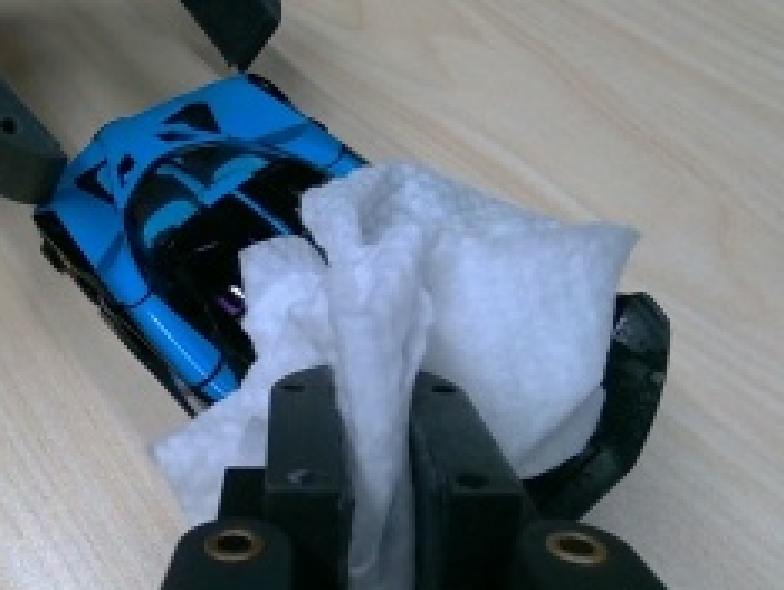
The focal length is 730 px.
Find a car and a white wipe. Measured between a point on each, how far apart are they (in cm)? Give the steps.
Car: at (185, 182), depth ≈ 16.2 cm
White wipe: at (464, 293), depth ≈ 9.9 cm
Gap in the image plane ≈ 5.6 cm
Depth gap = 16.2 - 9.9 = 6.3 cm
Distance = sqrt(gap in the image plane^2 + depth gap^2) = sqrt(5.6^2 + 6.3^2) = 8.4 cm
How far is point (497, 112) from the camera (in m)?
0.200
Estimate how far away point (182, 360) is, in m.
0.135
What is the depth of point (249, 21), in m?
0.184
